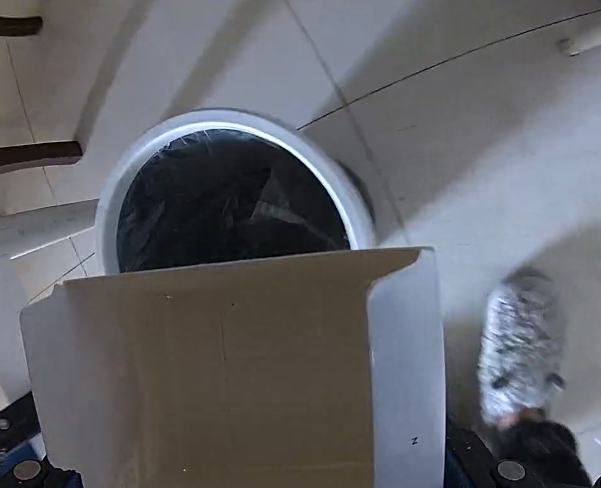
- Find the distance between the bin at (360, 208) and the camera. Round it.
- around 0.26 m
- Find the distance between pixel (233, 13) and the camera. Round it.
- around 0.53 m
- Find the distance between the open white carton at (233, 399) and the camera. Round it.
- around 0.12 m
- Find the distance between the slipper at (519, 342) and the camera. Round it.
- around 0.44 m
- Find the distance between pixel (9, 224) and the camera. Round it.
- around 0.41 m
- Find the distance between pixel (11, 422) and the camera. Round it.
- around 0.18 m
